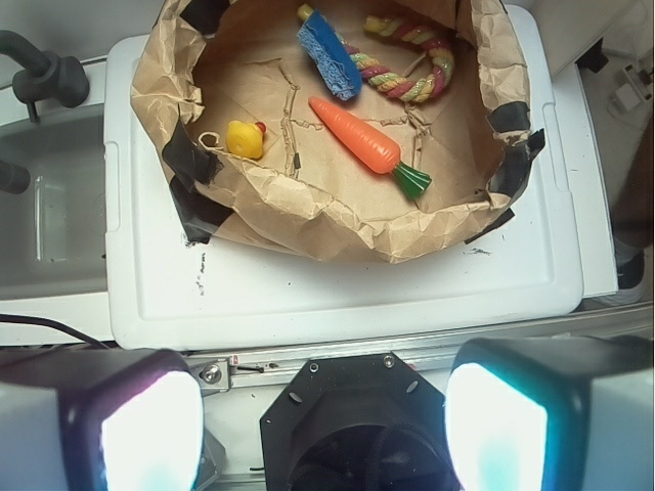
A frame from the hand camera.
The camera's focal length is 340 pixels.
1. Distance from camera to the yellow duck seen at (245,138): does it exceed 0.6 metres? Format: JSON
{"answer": false}
